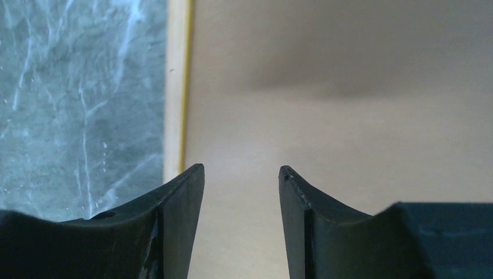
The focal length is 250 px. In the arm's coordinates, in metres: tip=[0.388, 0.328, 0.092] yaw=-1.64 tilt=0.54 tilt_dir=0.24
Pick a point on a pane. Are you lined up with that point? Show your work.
Pane: pixel (82, 47)
Spot straight below the gripper: (260, 130)
Error right in the image ≈ -0.161 m
Error up in the image ≈ 0.067 m
Image right, in the arm's axes = (cos(yaw), sin(yaw)) = (cos(-1.64), sin(-1.64)) = (-0.069, -0.998)
Image up, in the arm's axes = (-sin(yaw), cos(yaw)) = (0.998, -0.069)
Move = error right × image right + error up × image up = -0.161 × (-0.069, -0.998) + 0.067 × (0.998, -0.069) = (0.078, 0.156) m
New position = tip + move = (0.388, 0.328) + (0.078, 0.156) = (0.466, 0.484) m
Length of the move = √(0.078² + 0.156²) = 0.174 m
Lined up (within 0.02 m)? 0.174 ≥ 0.02, so no
